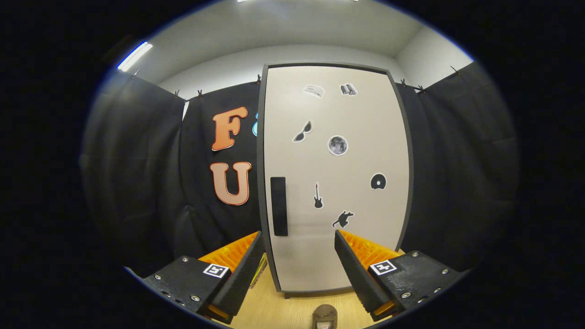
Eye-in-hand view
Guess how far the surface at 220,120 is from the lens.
56.6 cm
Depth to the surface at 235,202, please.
54.2 cm
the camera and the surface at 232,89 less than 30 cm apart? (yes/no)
no
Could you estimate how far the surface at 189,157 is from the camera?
58.7 cm
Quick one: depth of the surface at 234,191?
55.1 cm
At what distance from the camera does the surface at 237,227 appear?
53.4 cm
